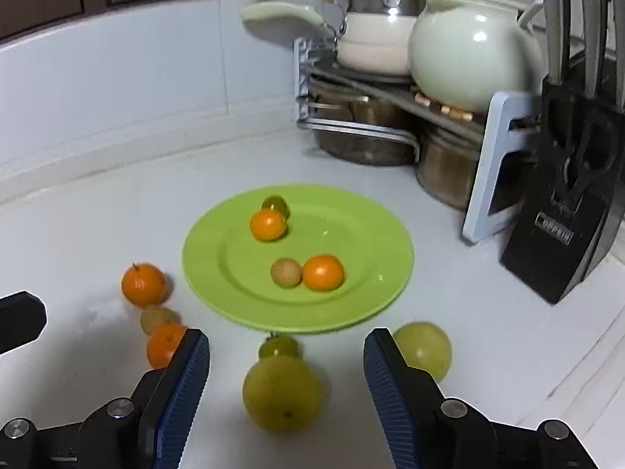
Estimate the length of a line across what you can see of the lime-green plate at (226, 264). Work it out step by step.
True size ≈ 21.3 cm
Edges: (182, 258), (412, 258)
Apparent size = 412 − 182 = 230 px
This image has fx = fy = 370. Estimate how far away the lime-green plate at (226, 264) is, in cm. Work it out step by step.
Distance from the camera = focal length × true size / apparent size = 370 × 21.3 / 230 = 34.3 cm
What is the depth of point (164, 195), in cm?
47.9
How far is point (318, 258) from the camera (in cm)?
31.1
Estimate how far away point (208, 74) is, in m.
0.56
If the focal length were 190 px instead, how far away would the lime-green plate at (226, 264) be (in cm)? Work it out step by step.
Distance from the camera = focal length × true size / apparent size = 190 × 21.3 / 230 = 17.6 cm
